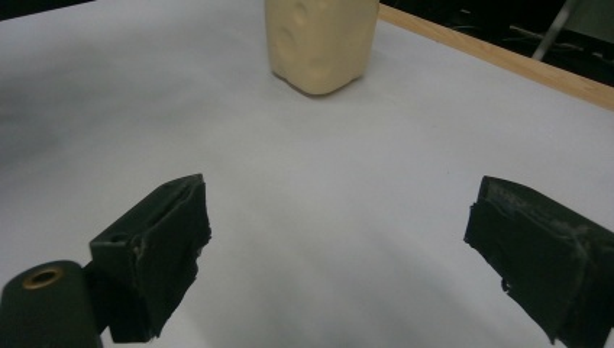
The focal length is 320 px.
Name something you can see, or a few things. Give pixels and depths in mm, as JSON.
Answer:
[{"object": "cup", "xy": [323, 44], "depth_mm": 260}]

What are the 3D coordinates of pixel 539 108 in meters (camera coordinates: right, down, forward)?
(0.229, -0.064, 0.307)

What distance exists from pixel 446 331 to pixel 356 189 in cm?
10.4

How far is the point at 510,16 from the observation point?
1.449 meters

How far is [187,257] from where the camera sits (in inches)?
3.09

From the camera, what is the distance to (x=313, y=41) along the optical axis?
0.257m

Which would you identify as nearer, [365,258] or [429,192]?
[365,258]

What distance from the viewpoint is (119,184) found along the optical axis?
228 mm

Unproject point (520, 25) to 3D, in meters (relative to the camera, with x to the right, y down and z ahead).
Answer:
(1.035, -0.716, 1.510)

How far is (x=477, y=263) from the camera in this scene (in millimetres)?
196

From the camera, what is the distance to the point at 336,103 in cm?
30.1

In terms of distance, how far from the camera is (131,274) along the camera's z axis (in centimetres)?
6.0

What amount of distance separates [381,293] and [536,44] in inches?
75.98

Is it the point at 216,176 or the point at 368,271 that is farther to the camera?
the point at 216,176

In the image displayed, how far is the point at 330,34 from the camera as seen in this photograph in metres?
0.255

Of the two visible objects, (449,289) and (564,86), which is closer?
(449,289)

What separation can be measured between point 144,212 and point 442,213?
0.657 feet

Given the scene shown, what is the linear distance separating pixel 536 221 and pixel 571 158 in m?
0.256
